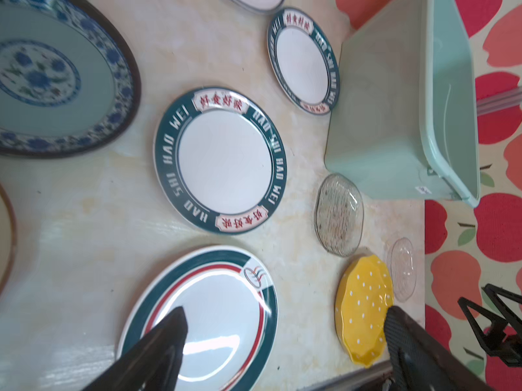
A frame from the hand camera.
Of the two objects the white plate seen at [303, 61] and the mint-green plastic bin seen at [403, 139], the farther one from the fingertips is the white plate.
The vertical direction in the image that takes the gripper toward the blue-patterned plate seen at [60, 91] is up.
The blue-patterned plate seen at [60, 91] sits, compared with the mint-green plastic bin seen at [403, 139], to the left in the photo.
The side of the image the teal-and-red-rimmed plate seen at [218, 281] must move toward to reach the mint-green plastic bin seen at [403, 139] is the right.
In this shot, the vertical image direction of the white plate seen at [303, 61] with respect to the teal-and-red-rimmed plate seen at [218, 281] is up.
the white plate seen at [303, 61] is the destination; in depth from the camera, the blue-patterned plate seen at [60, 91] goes farther
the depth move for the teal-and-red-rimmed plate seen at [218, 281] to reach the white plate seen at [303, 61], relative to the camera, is farther
